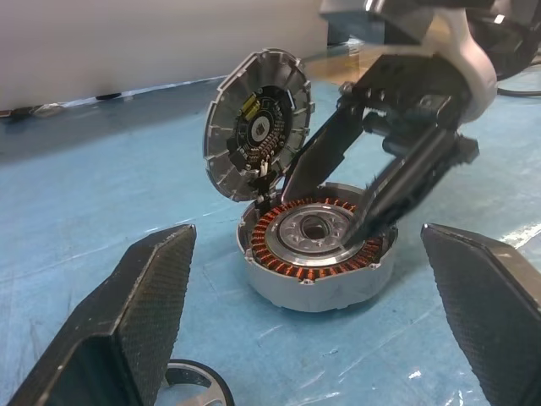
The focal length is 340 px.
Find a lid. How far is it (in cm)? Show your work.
Position in the image: (258, 120)
Edges: (215, 186), (297, 59)
Apparent span = √((297 - 215)² + (186 - 59)²) = 151 px
Physical span ≈ 9.0 cm
Depth = focal length · physical span / apparent span = 340 · 9.0 / 151 = 20.3 cm
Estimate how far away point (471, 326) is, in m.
0.080
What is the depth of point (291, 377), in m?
0.151
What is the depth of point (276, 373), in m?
0.154
